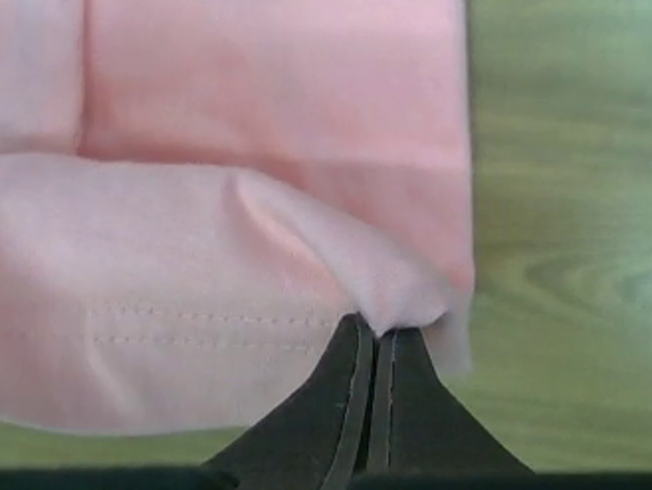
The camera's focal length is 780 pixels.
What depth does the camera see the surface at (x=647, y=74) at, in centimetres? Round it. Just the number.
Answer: 23
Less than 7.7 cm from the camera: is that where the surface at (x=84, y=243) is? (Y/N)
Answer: N
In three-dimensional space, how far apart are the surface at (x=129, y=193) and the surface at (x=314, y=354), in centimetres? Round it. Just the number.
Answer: 5
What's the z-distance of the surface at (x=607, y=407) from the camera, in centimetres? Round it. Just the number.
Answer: 25
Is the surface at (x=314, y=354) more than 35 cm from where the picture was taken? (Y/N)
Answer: N
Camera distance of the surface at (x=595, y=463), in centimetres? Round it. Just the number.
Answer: 26
